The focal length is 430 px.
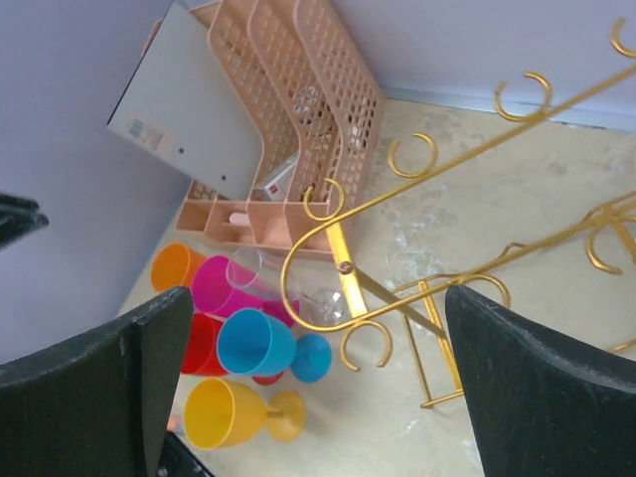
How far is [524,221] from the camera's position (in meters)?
0.584

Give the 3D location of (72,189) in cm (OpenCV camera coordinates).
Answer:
(-46.8, -9.3, 82.3)

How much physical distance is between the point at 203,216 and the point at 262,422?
44.4 cm

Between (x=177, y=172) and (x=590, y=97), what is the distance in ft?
2.612

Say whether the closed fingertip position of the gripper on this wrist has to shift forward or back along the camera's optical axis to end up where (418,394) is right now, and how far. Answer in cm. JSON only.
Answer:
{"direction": "forward", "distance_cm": 41.8}

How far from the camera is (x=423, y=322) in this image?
448 mm

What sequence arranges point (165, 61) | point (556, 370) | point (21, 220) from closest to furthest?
1. point (556, 370)
2. point (21, 220)
3. point (165, 61)

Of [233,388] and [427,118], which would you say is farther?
[427,118]

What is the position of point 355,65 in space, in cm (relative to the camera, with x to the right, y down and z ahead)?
(6.0, -28.0, 70.0)

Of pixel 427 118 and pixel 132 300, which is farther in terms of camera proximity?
pixel 132 300

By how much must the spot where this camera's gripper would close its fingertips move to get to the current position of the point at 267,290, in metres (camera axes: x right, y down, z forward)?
(-0.064, 0.049, 0.403)

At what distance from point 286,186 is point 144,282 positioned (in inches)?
16.66

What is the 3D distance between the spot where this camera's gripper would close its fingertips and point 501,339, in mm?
65

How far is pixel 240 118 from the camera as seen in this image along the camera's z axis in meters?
0.761

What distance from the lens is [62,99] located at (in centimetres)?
76.6

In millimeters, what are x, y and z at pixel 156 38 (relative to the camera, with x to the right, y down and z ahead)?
(-245, -303, 657)

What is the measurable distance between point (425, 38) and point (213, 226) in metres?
0.464

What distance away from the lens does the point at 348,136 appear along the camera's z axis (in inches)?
27.33

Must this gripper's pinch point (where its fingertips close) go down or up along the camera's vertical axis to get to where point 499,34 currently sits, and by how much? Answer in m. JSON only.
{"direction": "up", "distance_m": 0.280}

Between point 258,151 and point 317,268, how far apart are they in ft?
0.800

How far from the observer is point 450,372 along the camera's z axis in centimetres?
55.5

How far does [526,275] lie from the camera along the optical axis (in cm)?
55.6

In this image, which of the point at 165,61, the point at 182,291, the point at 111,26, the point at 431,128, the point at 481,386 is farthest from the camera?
the point at 111,26

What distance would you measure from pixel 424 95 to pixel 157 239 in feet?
2.141

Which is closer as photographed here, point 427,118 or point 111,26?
point 427,118

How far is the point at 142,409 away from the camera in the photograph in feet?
0.350

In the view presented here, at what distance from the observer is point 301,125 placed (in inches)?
28.30
